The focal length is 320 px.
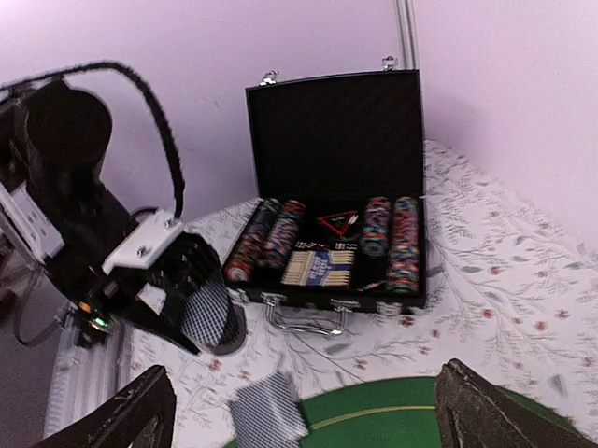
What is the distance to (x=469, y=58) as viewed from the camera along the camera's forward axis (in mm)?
477

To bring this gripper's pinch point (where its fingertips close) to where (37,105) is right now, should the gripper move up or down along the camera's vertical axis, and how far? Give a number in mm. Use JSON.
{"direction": "up", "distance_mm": 124}

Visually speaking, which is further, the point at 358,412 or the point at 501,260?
the point at 501,260

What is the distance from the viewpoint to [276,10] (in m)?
0.519

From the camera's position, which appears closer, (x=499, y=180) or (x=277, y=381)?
(x=277, y=381)

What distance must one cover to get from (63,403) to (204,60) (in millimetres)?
652

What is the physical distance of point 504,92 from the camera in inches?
17.18

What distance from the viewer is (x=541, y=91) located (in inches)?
14.10

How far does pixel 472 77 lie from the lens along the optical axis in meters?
0.494

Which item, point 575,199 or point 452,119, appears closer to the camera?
point 575,199

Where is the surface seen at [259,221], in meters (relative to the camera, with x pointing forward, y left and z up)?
(0.522, 0.068, 0.001)

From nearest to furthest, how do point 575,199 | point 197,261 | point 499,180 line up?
point 197,261 < point 575,199 < point 499,180

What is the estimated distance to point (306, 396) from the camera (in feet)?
1.047

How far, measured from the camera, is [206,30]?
507 millimetres

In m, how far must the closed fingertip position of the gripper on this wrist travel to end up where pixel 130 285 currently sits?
0.170

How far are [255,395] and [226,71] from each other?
21.87 inches

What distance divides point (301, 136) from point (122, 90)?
1.204 ft

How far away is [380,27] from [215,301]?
2.127ft

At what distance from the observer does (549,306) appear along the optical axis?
1.026ft

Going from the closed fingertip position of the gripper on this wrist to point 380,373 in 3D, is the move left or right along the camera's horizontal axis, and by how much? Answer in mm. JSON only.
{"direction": "right", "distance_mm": 87}

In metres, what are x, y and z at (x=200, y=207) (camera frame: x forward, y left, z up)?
(0.708, 0.231, 0.033)

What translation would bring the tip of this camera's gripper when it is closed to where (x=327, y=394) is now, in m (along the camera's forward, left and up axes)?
(0.221, -0.028, -0.137)

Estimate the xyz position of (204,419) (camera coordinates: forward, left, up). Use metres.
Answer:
(0.313, 0.114, -0.232)

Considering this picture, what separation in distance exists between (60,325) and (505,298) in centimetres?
75.4

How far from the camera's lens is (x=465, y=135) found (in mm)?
582

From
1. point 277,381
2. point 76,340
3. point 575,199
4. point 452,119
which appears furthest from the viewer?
point 452,119

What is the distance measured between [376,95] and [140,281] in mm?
423
